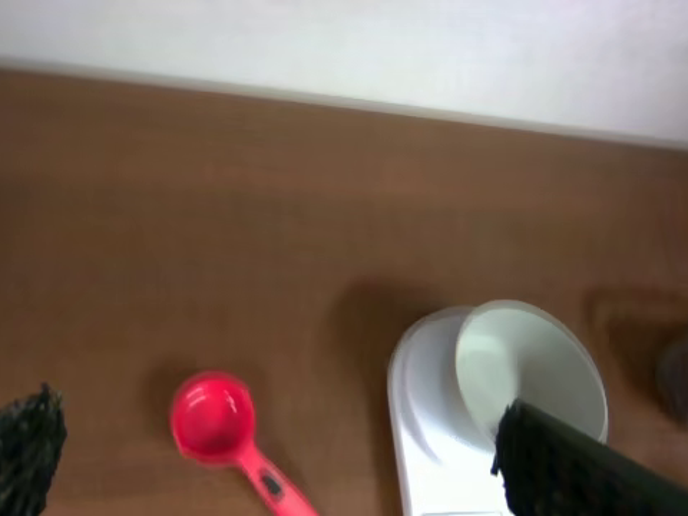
- sideways and up-down gripper shift to the scale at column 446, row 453 (inches; positive means left and up): [-4.6, -8.2]
- the scoop at column 212, row 414 fingertip range (inches): 10.8
